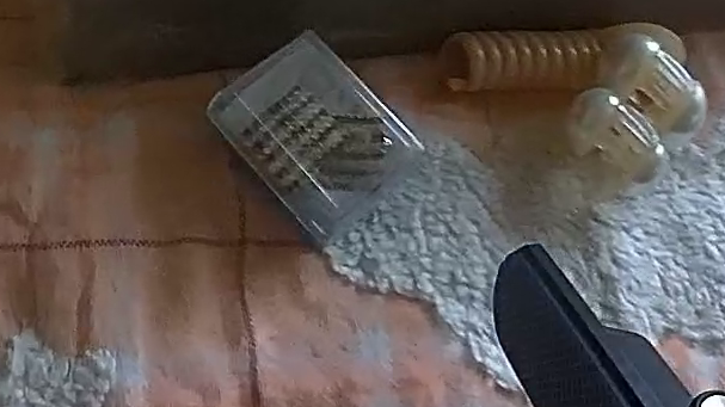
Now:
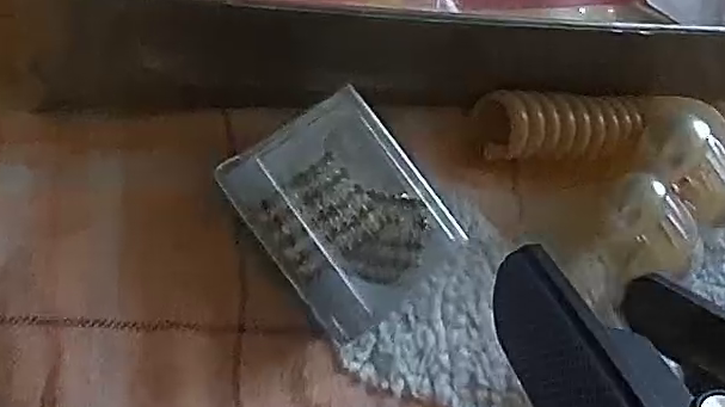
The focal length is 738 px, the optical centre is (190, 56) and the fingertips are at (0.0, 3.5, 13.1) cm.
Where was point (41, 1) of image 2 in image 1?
out of view
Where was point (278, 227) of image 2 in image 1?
[261, 150]
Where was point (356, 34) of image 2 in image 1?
out of view
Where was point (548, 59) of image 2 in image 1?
[504, 2]
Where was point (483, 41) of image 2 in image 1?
out of view
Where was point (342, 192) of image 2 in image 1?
[309, 115]
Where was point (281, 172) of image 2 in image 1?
[258, 104]
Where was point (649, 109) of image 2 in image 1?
[606, 38]
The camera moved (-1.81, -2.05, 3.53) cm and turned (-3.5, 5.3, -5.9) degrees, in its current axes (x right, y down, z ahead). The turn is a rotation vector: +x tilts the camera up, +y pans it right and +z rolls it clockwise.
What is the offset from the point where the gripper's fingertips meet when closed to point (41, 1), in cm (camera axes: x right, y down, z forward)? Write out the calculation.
Same point in image 1: out of view, so can't triangulate
Estimated depth ≈ 13.3 cm
Right of the camera = (x − centre x) × depth / focal length = (41 − 190) × 13.3 / 738 = -2.7 cm
Down from the camera = (y − centre y) × depth / focal length = (1 − 56) × 13.3 / 738 = -1.0 cm
From the fingertips = (right, down, depth) − fingertips = (-2.7, -1.0, 13.3) − (0.0, 3.5, 13.1) = (-2.7, -4.5, 0.2) cm
Between the fingers? no
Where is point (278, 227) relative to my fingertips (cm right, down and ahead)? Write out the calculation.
Same point in image 1: (261, 150)
Lens distortion: small
With the camera's turn undone = (261, 150) rotated by (3.5, -5.3, 5.9) degrees = (185, 107)
Shift in y = 107 − 227 = -120 px
Pixels from centre = 107 − 56 = 51 px
Depth = (focal length × move down − pixels from centre × move ahead) / shift = (738 × (-2.05) − 51 × 3.53) / (-120) = (-1512.9 − 180.03) / (-120) = -1692.93 / (-120) = 14.1 cm
Right of the camera = (x − centre x) × depth / focal length = (278 − 190) × 14.1 / 738 = 1.7 cm
Down from the camera = (y − centre y) × depth / focal length = (227 − 56) × 14.1 / 738 = 3.3 cm
From the fingertips = (right, down, depth) − fingertips = (1.7, 3.3, 14.1) − (0.0, 3.5, 13.1) = (1.7, -0.2, 1.0) cm
Between the fingers? maybe
